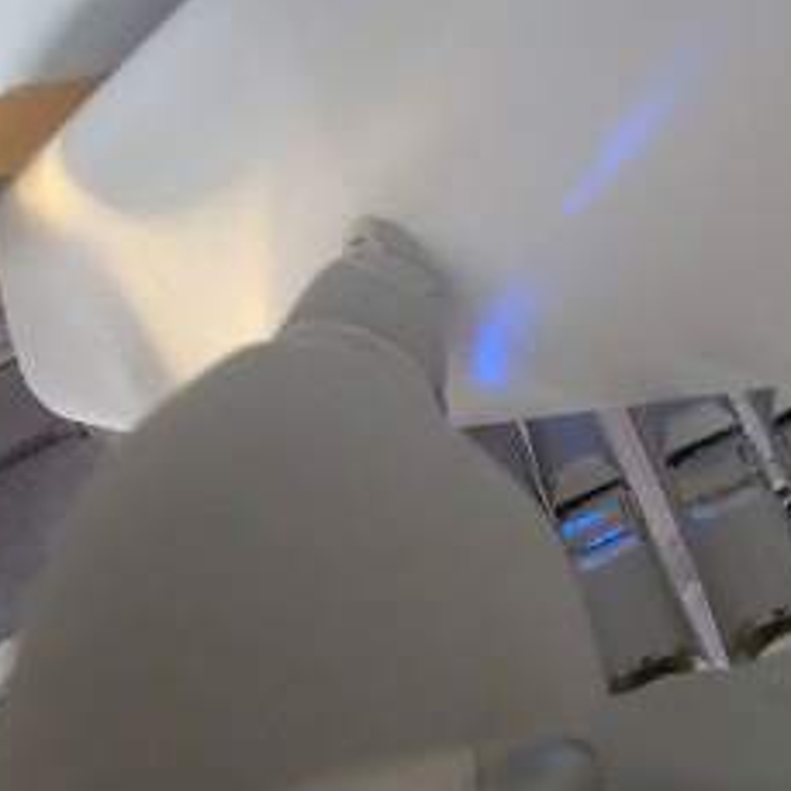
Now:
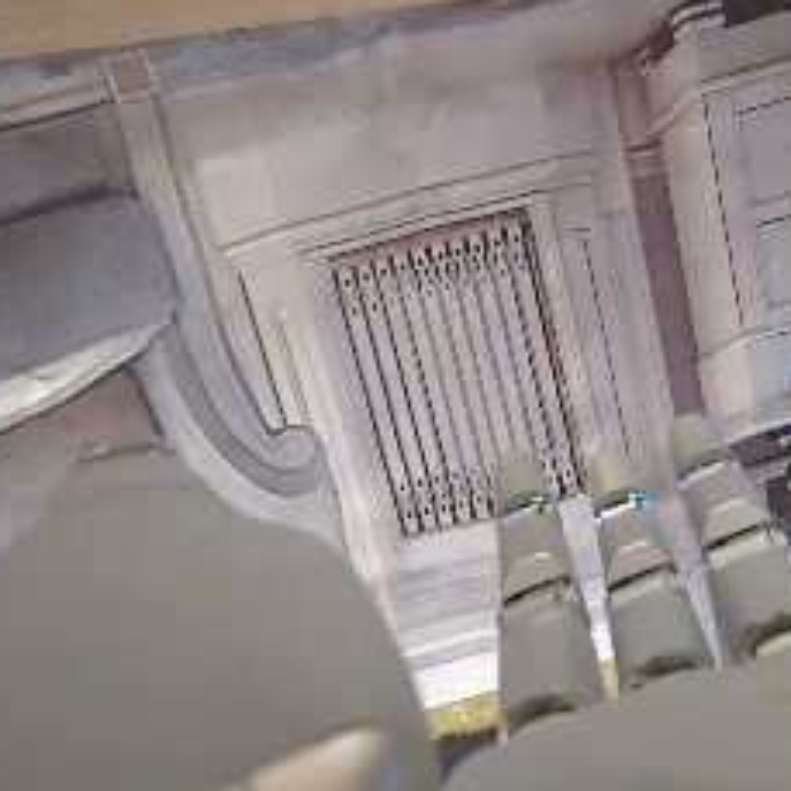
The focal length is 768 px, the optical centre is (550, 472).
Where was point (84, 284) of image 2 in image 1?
[52, 533]
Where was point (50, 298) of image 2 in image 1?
[20, 556]
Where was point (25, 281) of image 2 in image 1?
out of view
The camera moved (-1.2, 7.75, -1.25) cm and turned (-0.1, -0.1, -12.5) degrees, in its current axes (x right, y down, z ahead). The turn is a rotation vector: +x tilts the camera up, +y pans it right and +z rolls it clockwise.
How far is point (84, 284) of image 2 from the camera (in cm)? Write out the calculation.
In image 1: (52, 533)
Lens distortion: small, but non-square pixels can throw off triangulation
Estimated depth: about 49.6 cm
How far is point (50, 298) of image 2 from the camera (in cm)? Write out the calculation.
In image 1: (20, 556)
Lens distortion: small, but non-square pixels can throw off triangulation
Estimated depth: about 49.5 cm
